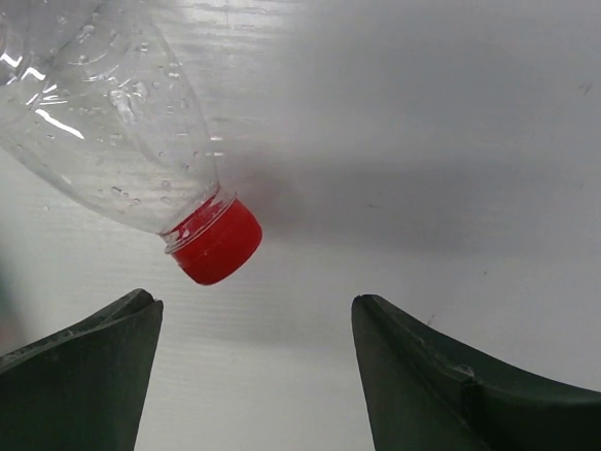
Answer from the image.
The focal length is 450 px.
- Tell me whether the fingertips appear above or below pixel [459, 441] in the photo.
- The fingertips appear above pixel [459, 441] in the photo.
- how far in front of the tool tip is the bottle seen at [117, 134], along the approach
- About 1.7 inches.
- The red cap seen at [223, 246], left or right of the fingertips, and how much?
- Best guess: 0.4 inches to the left.
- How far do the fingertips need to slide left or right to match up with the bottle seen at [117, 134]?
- Estimate: 1.8 inches to the left.
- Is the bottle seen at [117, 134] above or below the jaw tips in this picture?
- The bottle seen at [117, 134] appears above the jaw tips in the picture.
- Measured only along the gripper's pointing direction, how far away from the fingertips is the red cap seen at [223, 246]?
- I'd say 0.6 inches.
